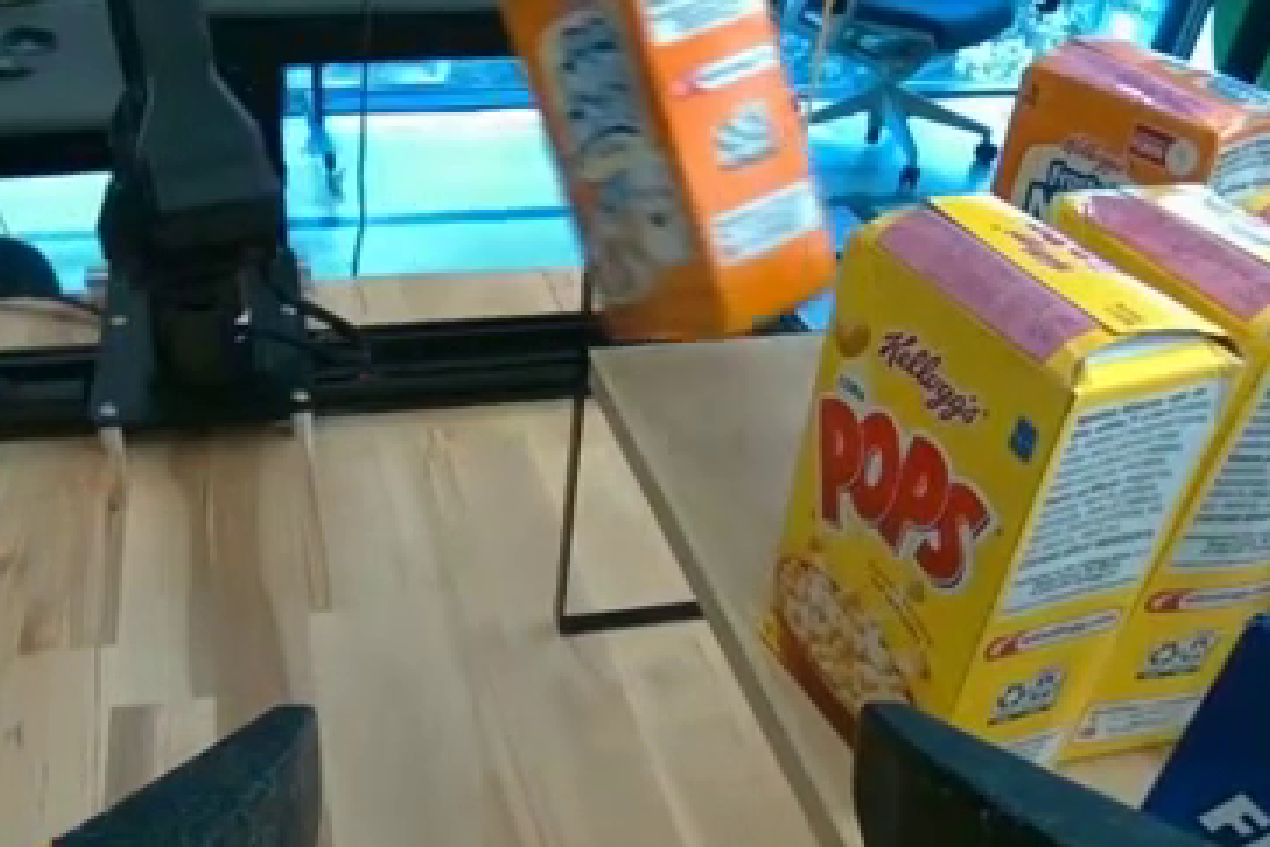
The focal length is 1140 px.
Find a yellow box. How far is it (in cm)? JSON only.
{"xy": [1019, 383], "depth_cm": 21.0}
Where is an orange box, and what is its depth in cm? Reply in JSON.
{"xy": [1128, 117], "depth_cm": 33.2}
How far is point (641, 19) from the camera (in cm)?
29.5
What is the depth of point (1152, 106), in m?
0.33
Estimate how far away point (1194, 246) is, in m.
0.23
